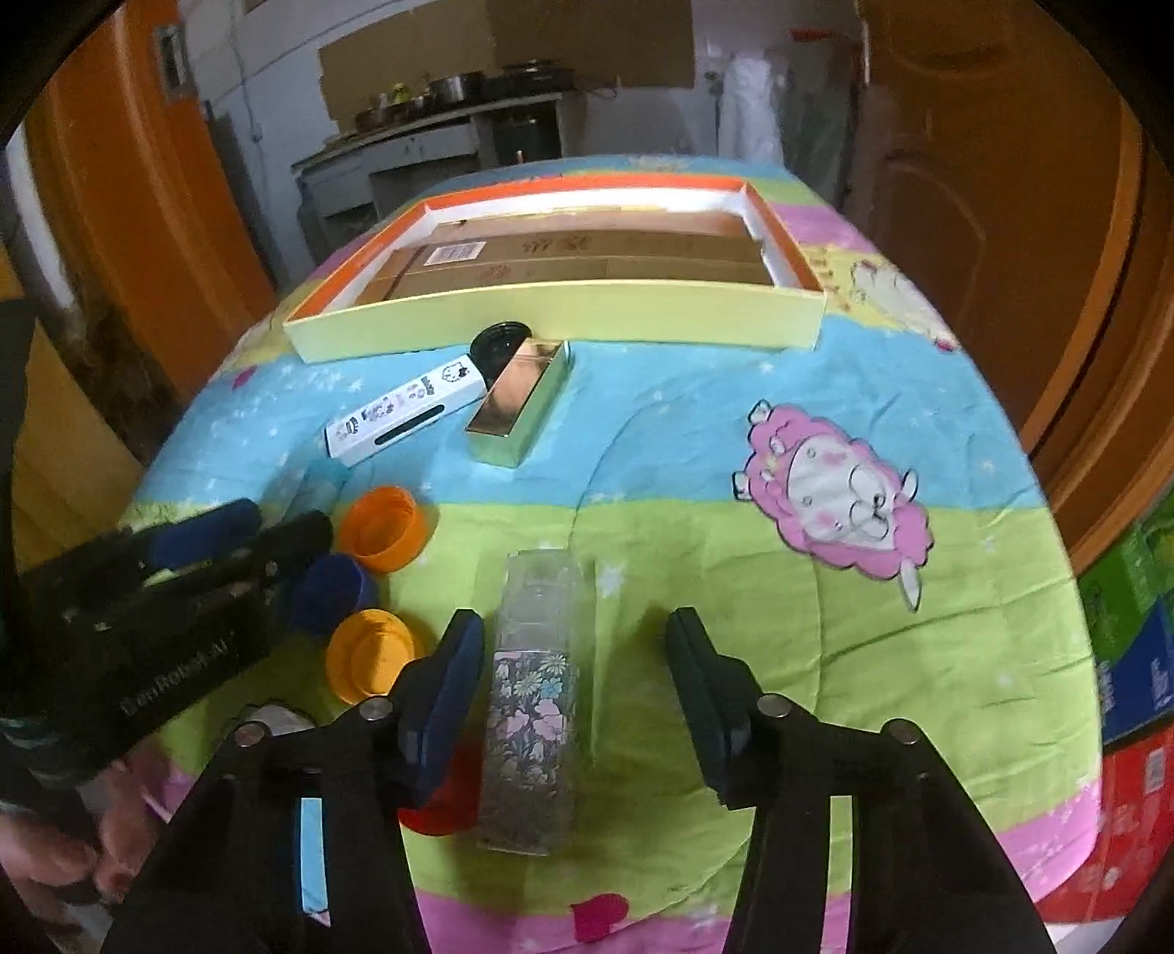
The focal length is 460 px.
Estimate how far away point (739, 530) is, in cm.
13.9
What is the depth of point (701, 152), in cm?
151.2
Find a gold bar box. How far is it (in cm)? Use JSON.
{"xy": [503, 428], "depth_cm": 15.7}
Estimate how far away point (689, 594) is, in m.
0.129
